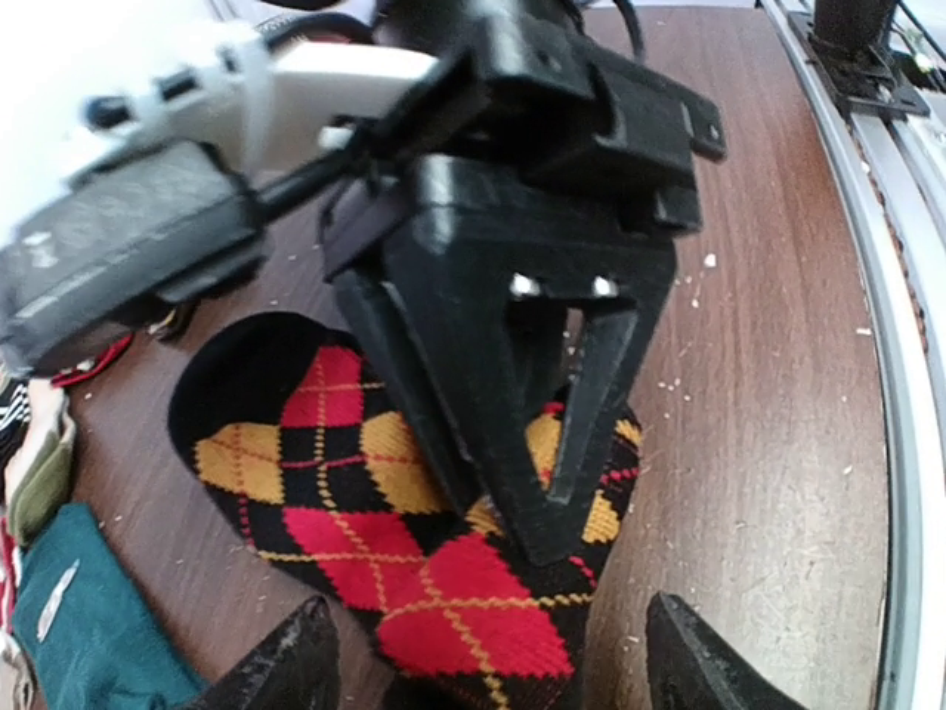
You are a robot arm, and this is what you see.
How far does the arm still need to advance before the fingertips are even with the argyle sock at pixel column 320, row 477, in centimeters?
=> 6.0 centimeters
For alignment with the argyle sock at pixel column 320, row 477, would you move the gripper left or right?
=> left
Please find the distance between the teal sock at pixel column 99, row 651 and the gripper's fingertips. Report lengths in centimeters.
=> 16.5 centimeters
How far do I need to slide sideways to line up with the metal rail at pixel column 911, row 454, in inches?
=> right by 5.4 inches
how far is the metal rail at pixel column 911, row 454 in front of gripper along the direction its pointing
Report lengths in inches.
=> 1.4 inches
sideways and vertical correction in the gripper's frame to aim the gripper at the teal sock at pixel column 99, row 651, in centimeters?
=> left by 15.1 centimeters and down by 6.7 centimeters
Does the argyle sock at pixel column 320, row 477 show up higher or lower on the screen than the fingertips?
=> higher
